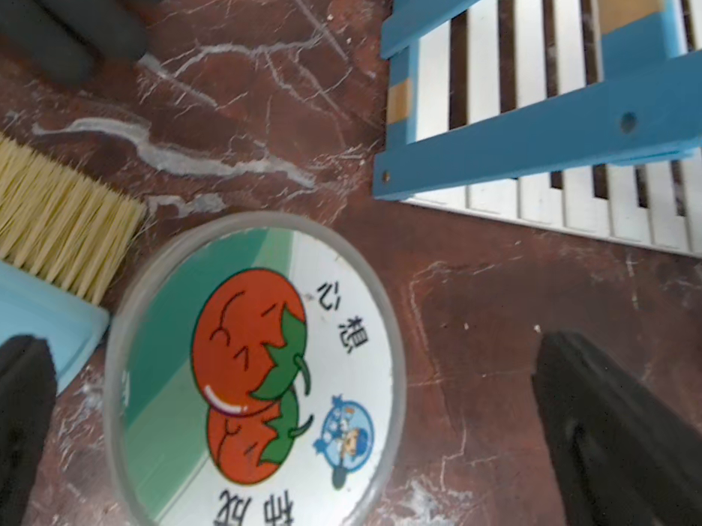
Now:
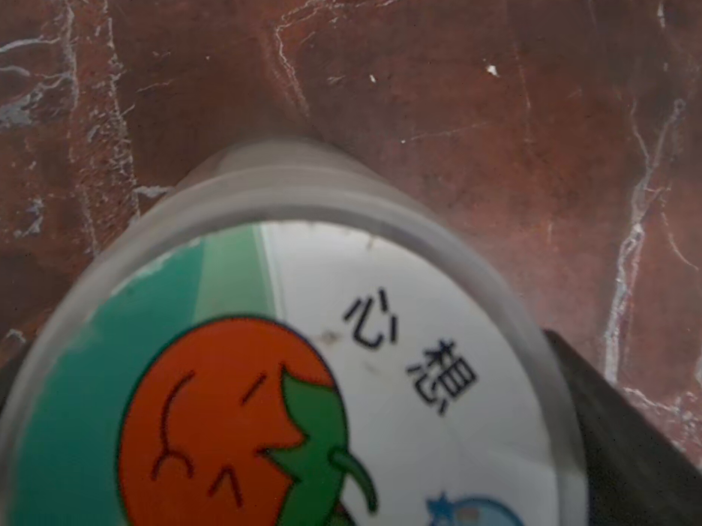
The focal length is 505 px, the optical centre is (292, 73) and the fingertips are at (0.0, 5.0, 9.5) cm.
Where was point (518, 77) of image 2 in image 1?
[552, 336]
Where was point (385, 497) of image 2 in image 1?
out of view
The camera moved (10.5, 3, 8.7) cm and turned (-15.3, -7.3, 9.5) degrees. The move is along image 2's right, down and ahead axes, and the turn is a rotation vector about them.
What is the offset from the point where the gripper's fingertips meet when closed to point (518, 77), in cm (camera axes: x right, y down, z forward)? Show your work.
Match in image 1: (552, 336)
Lens distortion: small
With the camera's turn undone = (552, 336) rotated by (15.3, 7.3, -9.5) degrees = (641, 147)
Disparity in x = 641 - 518 = 123 px
Pixels from centre = 641 - 292 = 349 px
Depth = (focal length × move right - pixels from centre × move ahead) / disparity = (505 × 10.5 - 349 × 8.7) / 123 = (5302.5 - 3036.3) / 123 = 2266.2 / 123 = 18.4 cm
Right of the camera = (x - centre x) × depth / focal length = (518 - 292) × 18.4 / 505 = 8.2 cm
Down from the camera = (y - centre y) × depth / focal length = (77 - 73) × 18.4 / 505 = 0.1 cm
From the fingertips = (right, down, depth) - fingertips = (8.2, 0.1, 18.4) - (0.0, 5.0, 9.5) = (8.2, -4.9, 8.9) cm
Between the fingers? no
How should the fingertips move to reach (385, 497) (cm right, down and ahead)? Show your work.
Match in image 1: out of view, so can't triangulate
Estimated depth ≈ 6.9 cm
Right of the camera ≈ 1.3 cm
Down from the camera ≈ 5.4 cm
From the fingertips = (right, down, depth) - fingertips = (1.3, 5.4, 6.9) - (0.0, 5.0, 9.5) = (1.3, 0.4, -2.6) cm
Between the fingers? maybe
